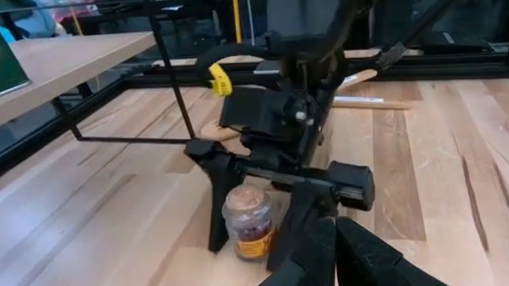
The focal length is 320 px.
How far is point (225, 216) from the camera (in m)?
0.257
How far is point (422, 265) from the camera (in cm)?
25.2
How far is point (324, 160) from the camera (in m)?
0.385
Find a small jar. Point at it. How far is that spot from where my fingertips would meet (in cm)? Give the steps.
Where the fingertips would meet: at (327, 235), depth ~ 11.0 cm
Small jar: at (248, 214), depth ~ 25.2 cm
Forward = object depth - fingertip depth = 25.2 - 11.0 = 14.2 cm
Right of the fingertips ~ -5.0 cm
Down from the fingertips ~ 0.8 cm
Distance = sqrt(forward**2 + right**2 + down**2) = sqrt(14.2**2 + (-5.0)**2 + 0.8**2) = 15.1 cm
